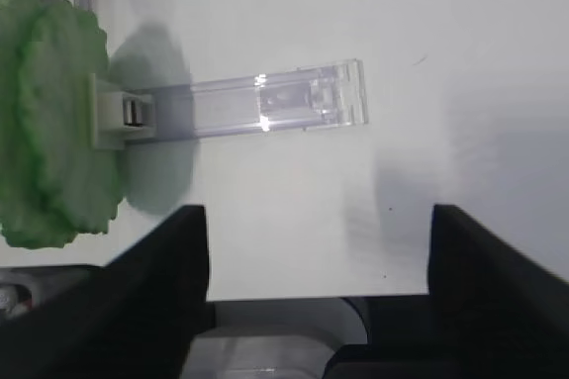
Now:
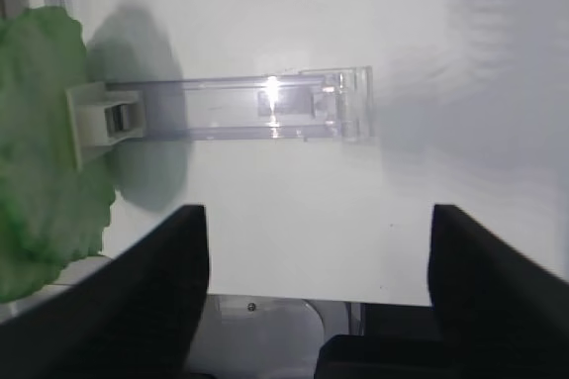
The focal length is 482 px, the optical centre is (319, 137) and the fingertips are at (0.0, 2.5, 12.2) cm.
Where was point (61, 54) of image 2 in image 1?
[89, 46]
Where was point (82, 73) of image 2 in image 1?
[104, 74]
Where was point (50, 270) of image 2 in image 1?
[58, 235]
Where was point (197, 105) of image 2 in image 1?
[204, 106]
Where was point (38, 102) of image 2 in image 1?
[67, 70]
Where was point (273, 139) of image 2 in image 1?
[274, 131]
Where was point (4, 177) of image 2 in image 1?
[32, 111]
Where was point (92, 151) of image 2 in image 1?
[107, 139]
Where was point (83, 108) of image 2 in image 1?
[103, 94]
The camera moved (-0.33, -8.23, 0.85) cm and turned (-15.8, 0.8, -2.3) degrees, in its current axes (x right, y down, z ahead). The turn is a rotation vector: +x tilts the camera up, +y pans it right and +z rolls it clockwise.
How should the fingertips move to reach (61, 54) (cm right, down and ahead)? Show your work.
In image 1: (89, 46)
Lens distortion: small
Without the rotation = (89, 46) rotated by (15.8, -0.8, 2.3) degrees = (64, -115)
Parallax in y = -115 - 54 = -169 px
Pixels from centre = -115 - 137 = -252 px
Depth = (focal length × move down - pixels from centre × move ahead) / parallax = (482 × (-8.23) - (-252) × 0.85) / (-169) = (-3966.86 - (-214.2)) / (-169) = -3752.66 / (-169) = 22.2 cm
Right of the camera ≈ -11.7 cm
Down from the camera ≈ -3.8 cm
Offset = (right, down, depth) - fingertips = (-11.7, -3.8, 22.2) - (0.0, 2.5, 12.2) = (-11.7, -6.3, 10.0) cm
If I closed now, would that point be between the fingertips? no
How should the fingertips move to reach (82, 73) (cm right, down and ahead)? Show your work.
In image 1: (104, 74)
Lens distortion: small
Without the rotation = (104, 74) rotated by (15.8, -0.8, 2.3) degrees = (84, -81)
Parallax in y = -81 - 73 = -154 px
Pixels from centre = -81 - 137 = -218 px
Depth = (focal length × move down - pixels from centre × move ahead) / parallax = (482 × (-8.23) - (-218) × 0.85) / (-154) = (-3966.86 - (-185.3)) / (-154) = -3781.56 / (-154) = 24.6 cm
Right of the camera ≈ -11.9 cm
Down from the camera ≈ -3.2 cm
Offset = (right, down, depth) - fingertips = (-11.9, -3.2, 24.6) - (0.0, 2.5, 12.2) = (-11.9, -5.7, 12.4) cm
If I closed now, would that point be between the fingertips? no
